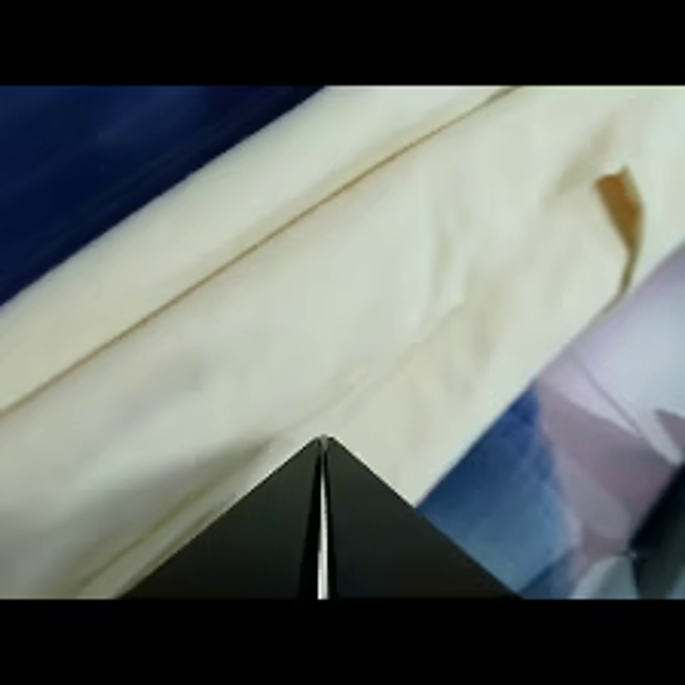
pixel 659,334 depth value: 0.398 meters.
farther item, pixel 527,301 vs pixel 603,548: Pixel 603,548.
pixel 542,282 depth (from camera): 0.289 meters.
